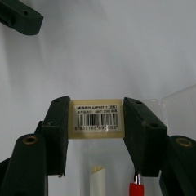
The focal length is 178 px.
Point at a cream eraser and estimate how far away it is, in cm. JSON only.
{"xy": [96, 118], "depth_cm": 8.8}
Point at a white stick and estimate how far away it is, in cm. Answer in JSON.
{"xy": [97, 180], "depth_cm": 14.4}
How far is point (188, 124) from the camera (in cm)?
13.2
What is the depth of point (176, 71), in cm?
19.1
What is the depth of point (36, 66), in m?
0.20
